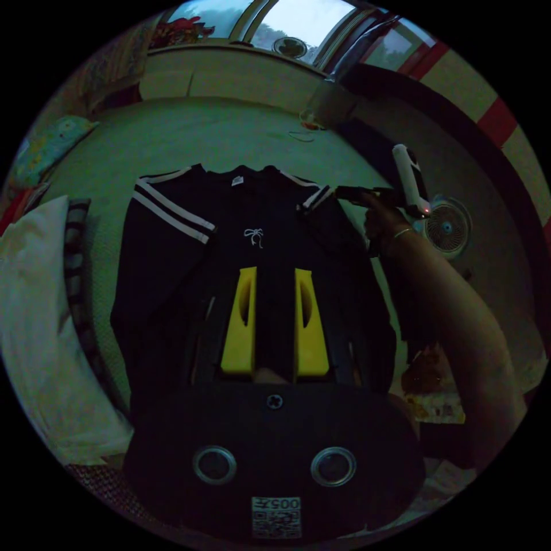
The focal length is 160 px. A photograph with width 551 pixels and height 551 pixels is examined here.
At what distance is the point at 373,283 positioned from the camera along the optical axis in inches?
15.94

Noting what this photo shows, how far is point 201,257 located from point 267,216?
0.180 m

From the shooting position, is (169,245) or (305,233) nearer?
(169,245)

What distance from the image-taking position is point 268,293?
29.6 cm

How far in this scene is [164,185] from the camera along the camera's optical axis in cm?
28.2

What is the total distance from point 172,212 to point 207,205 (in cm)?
7.7

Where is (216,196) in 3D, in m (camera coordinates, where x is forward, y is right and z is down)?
(0.324, -0.141, -0.194)

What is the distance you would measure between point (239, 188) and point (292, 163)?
346 mm

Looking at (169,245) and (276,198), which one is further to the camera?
(276,198)

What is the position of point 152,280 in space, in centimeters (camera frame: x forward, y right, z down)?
(21.9, -20.6, -0.2)

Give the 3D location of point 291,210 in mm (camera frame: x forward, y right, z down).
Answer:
(391, 34, -182)

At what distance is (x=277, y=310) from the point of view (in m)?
0.290

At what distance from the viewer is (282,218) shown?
1.221 ft

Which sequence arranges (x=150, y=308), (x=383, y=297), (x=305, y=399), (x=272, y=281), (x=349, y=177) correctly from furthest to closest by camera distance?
(x=349, y=177) > (x=383, y=297) > (x=272, y=281) > (x=150, y=308) > (x=305, y=399)

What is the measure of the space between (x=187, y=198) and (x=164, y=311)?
9.48 inches

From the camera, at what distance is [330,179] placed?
59.0 centimetres

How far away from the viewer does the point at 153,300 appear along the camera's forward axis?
0.210m

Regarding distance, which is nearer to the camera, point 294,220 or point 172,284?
point 172,284

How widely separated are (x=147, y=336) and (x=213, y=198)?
12.09 inches

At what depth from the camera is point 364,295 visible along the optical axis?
0.374m

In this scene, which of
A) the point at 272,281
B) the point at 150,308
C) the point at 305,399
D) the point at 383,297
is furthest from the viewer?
the point at 383,297

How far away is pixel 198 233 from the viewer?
10.71 inches

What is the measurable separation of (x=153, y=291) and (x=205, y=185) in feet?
0.875
